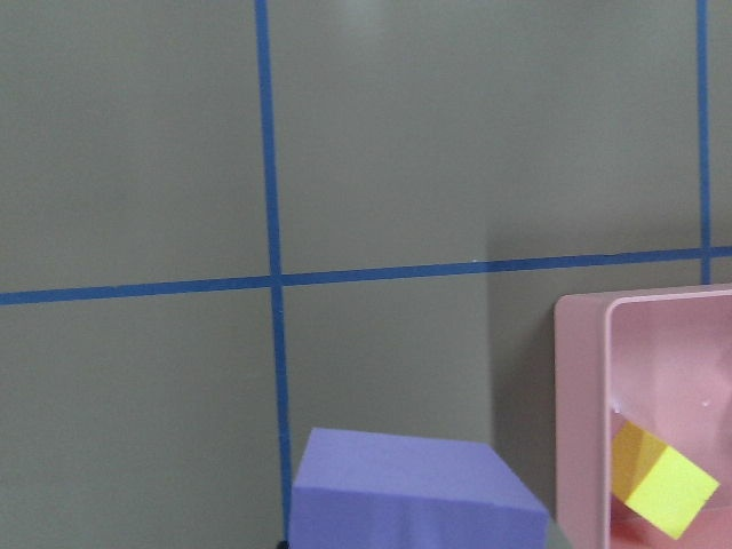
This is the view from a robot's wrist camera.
camera to pixel x=637, y=331 distance pls
Measure in inches.
Answer:
Estimated at 19.5 in.
Determine whether pixel x=339, y=518 is positioned at a distance of less than 3.8 in from the camera. (Y/N)
Answer:
N
Find the real distance, not the image one, between pixel x=692, y=212 and pixel x=502, y=531. Measure in inches.
Answer:
Approximately 18.8 in.
I want to know how far pixel x=502, y=531 is from the camera. Measure in inches.
Answer:
It's roughly 4.8 in from the lens.
In the actual world, pixel x=408, y=52 is how far from pixel x=637, y=331 in inches?
Answer:
About 12.9 in.
What's the depth of pixel x=244, y=451 in this frame in inches?
Answer:
18.4 in or so.
What depth does the camera see pixel x=692, y=212 at in inches?
Answer:
About 19.5 in from the camera.
How far away does pixel x=408, y=52 sit from the point where this was shot in inches?
Answer:
Its depth is about 18.0 in.
